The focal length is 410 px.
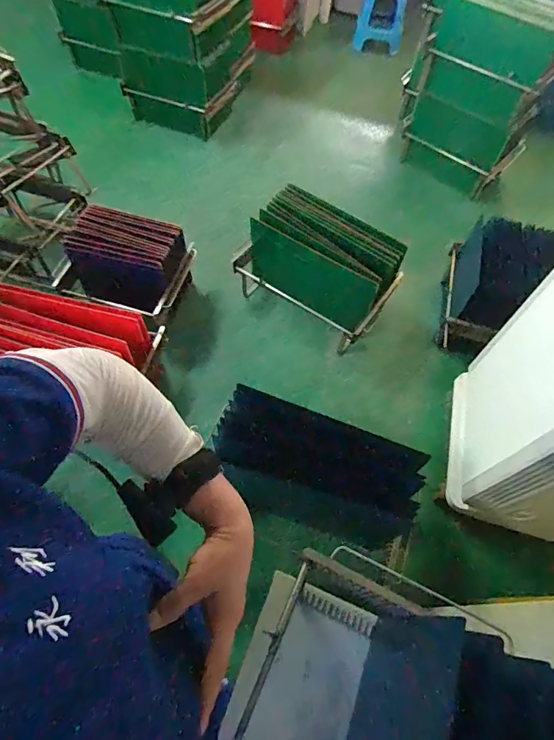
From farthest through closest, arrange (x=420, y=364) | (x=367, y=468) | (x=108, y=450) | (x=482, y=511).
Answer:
(x=420, y=364), (x=482, y=511), (x=367, y=468), (x=108, y=450)

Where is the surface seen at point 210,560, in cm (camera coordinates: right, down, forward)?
(-6.6, 19.1, 41.3)

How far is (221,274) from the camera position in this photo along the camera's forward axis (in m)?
2.227

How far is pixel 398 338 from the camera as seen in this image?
215.2 centimetres

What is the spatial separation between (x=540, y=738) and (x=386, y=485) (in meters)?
0.687

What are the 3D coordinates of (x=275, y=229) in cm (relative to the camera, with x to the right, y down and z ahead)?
(-0.8, -62.9, 185.6)

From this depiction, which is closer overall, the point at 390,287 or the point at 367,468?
the point at 367,468

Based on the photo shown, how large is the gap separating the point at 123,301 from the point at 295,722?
162.1 centimetres

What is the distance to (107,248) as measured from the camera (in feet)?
6.000

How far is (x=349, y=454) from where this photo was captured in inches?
52.08

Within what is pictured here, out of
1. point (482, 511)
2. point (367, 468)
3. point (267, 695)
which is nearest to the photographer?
point (267, 695)

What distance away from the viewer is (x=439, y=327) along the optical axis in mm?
2033

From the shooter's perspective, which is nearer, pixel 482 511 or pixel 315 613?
pixel 315 613

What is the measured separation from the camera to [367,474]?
4.278 ft

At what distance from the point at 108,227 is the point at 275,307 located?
834mm

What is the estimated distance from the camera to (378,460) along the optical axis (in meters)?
1.302

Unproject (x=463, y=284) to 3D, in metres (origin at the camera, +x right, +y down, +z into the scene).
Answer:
(0.941, -0.433, 2.086)

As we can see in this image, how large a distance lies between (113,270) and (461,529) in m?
1.770

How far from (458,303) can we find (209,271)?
129.7cm

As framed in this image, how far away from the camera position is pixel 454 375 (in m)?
1.911

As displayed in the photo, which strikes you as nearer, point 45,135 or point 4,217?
point 4,217

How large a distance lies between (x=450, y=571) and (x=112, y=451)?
1.411 metres

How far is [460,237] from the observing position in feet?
7.114
